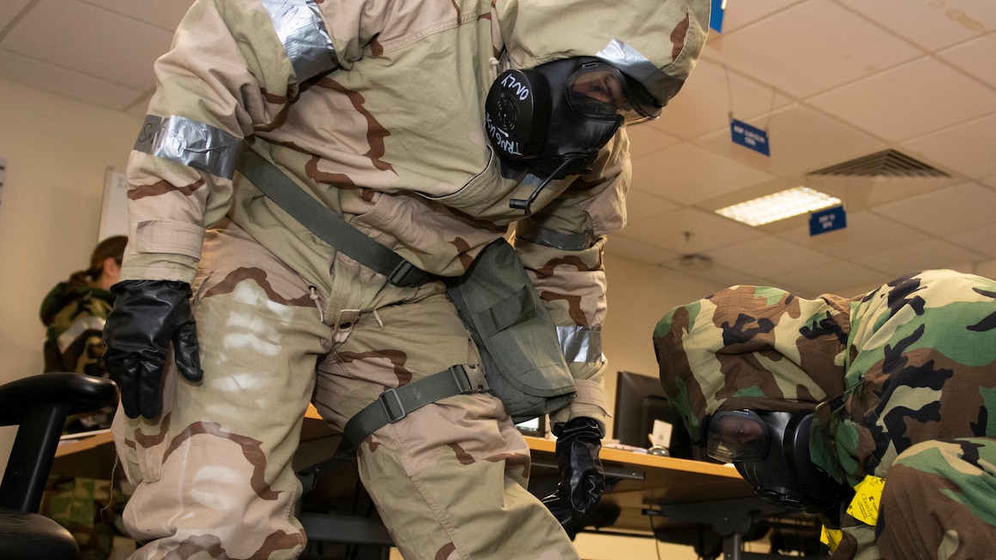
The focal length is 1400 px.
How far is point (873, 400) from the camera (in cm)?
202.3
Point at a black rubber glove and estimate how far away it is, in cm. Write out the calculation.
Location: (149, 341)
Edges: (139, 417), (158, 279)
Apparent size = √((158 − 139)² + (417 − 279)²) = 139 px
Physical size ≈ 18.8 cm
Distance = focal length × physical size / apparent size = 1400 × 18.8 / 139 = 189.4 cm
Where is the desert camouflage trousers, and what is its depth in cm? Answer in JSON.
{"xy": [415, 496], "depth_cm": 205.0}
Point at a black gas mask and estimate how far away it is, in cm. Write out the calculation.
Location: (558, 118)
Edges: (496, 151), (634, 80)
Apparent size = √((634 − 496)² + (151 − 80)²) = 155 px
Physical size ≈ 22.5 cm
Distance = focal length × physical size / apparent size = 1400 × 22.5 / 155 = 203.2 cm
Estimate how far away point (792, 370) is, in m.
2.260
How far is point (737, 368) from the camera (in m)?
2.301
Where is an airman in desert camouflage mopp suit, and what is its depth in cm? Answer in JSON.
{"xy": [389, 346], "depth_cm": 211.2}
